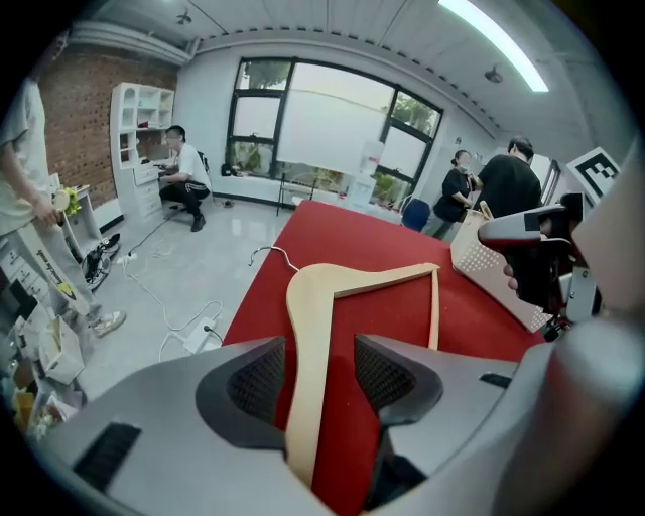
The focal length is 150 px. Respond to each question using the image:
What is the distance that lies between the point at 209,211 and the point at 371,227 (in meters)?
2.450

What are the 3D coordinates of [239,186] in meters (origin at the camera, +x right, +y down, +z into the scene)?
(-1.461, -1.308, 2.372)

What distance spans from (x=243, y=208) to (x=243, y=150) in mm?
1150

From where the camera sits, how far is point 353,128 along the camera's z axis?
6.660ft

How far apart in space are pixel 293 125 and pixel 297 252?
9.460 feet

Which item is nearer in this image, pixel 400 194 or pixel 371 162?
pixel 371 162

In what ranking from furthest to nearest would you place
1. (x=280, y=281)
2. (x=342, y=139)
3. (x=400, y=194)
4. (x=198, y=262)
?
(x=400, y=194) > (x=342, y=139) > (x=198, y=262) > (x=280, y=281)

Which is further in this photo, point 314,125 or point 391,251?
point 314,125

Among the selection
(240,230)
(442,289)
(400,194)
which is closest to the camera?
(442,289)

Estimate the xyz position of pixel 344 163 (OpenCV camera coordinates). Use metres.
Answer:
(0.398, -1.691, 2.392)

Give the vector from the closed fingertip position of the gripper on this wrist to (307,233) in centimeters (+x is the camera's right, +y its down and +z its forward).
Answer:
(-3.3, -10.2, 16.4)

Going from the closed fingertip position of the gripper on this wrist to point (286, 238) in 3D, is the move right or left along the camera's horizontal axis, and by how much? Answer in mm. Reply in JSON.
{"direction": "left", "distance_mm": 65}

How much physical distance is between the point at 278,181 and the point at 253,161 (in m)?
0.640

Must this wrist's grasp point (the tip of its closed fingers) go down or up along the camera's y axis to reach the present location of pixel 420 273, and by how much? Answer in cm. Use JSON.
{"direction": "up", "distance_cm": 3.0}

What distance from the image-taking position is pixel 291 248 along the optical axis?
0.227 meters

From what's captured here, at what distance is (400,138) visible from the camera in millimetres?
2052

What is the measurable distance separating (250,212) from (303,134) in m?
1.576

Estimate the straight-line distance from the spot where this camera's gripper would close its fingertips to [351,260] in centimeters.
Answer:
14.2

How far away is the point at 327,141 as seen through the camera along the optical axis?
2175 millimetres

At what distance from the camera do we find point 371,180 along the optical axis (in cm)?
196.2

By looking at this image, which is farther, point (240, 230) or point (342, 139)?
point (342, 139)

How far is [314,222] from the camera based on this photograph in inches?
12.43

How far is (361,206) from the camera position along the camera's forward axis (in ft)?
7.161

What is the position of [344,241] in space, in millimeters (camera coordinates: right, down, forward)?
(42, -35, 279)

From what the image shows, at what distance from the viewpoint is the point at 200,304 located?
0.893m

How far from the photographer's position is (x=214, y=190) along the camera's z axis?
2.363 m

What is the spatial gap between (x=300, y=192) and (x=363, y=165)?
3.195ft
